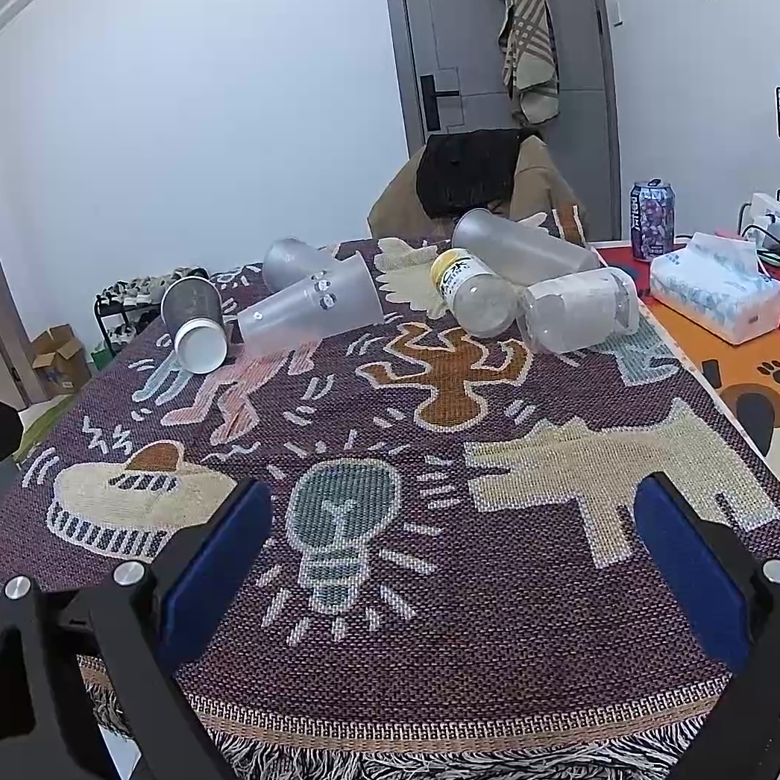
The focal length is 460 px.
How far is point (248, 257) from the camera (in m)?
1.938
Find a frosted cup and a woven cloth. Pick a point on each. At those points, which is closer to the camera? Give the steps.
Frosted cup: at (332, 303), depth ≈ 47.1 cm
Woven cloth: at (453, 613), depth ≈ 21.0 cm
Comparison: 21.0 < 47.1
Closer to the camera: woven cloth
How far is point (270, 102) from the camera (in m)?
1.621
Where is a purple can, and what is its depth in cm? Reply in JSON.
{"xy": [652, 203], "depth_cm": 56.3}
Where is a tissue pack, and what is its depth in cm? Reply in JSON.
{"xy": [714, 283], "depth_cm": 41.2}
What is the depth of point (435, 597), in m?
0.219
